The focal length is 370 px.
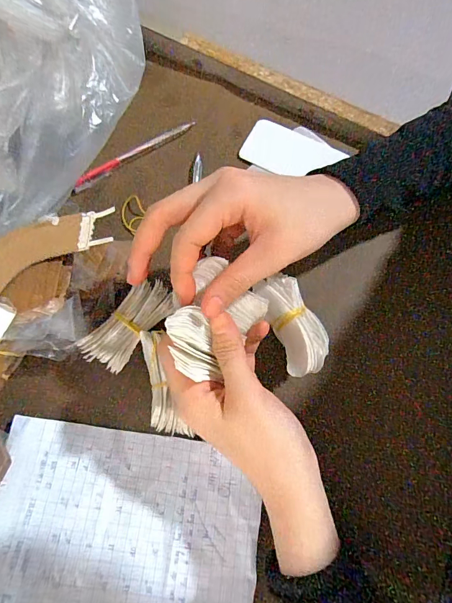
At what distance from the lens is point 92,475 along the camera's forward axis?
28.8 cm

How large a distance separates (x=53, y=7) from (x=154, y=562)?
0.40 m

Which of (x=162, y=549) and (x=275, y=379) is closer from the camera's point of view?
(x=162, y=549)

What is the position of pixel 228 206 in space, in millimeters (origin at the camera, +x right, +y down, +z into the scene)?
(2, -55, 213)

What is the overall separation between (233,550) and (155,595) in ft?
0.20

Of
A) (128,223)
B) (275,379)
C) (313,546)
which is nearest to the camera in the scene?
(313,546)

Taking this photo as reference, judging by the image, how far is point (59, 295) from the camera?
274mm

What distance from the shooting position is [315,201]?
0.24 m

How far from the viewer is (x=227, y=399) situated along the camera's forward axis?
0.739ft

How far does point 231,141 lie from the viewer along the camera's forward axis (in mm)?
378

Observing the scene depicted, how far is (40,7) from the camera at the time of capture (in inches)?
9.91

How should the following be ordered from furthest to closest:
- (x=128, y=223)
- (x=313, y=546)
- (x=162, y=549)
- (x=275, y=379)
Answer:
(x=275, y=379) > (x=128, y=223) > (x=162, y=549) > (x=313, y=546)

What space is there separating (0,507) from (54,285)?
16.8 cm

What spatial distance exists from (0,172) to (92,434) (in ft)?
0.69

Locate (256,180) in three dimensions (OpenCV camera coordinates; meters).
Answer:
(0.018, -0.072, 0.221)

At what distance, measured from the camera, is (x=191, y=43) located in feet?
1.23

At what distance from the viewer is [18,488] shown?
0.922 ft

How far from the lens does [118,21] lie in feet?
0.97

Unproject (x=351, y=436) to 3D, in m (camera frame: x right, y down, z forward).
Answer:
(0.126, 0.135, 0.377)

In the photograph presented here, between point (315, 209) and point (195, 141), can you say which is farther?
point (195, 141)

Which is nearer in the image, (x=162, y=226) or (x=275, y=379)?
(x=162, y=226)

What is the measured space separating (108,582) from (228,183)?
28.6 cm

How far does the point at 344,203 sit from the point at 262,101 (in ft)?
0.68
